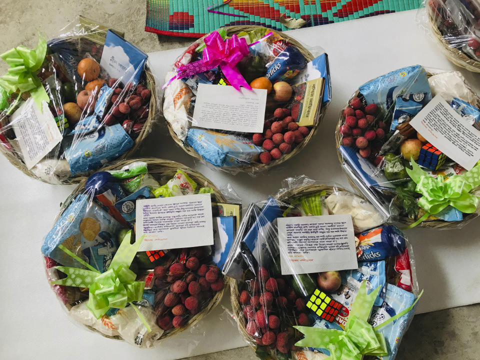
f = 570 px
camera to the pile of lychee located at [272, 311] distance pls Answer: 1.33 metres
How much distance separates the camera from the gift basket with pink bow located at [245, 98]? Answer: 1.50 metres
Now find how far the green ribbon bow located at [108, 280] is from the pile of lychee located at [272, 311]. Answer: 0.39 metres
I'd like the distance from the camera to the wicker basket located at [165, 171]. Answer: 1.49 metres
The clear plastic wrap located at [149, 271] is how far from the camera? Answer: 1.42 metres
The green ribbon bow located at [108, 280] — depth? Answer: 1.32 metres
